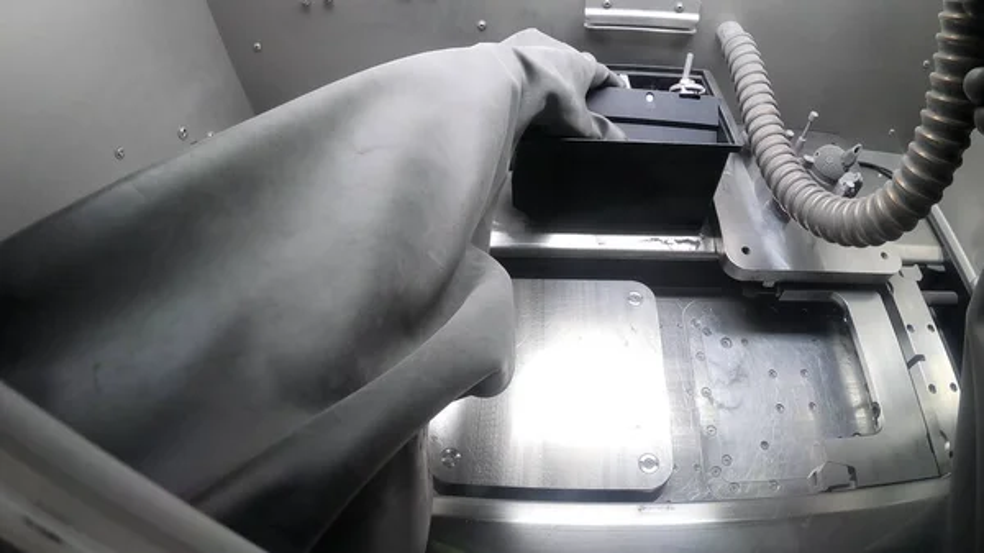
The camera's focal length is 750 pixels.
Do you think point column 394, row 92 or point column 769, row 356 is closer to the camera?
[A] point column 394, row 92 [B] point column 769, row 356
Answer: [A] point column 394, row 92
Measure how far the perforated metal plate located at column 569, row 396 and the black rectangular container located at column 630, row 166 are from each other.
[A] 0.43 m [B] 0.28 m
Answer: [B] 0.28 m
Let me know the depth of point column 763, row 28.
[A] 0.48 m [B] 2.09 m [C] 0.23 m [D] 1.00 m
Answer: [D] 1.00 m
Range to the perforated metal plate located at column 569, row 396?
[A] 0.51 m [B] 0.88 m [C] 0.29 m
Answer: [B] 0.88 m
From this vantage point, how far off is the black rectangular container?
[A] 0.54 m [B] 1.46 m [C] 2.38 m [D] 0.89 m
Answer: [D] 0.89 m
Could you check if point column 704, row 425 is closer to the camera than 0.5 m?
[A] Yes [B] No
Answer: [B] No
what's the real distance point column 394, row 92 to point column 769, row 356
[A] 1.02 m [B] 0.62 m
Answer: [B] 0.62 m
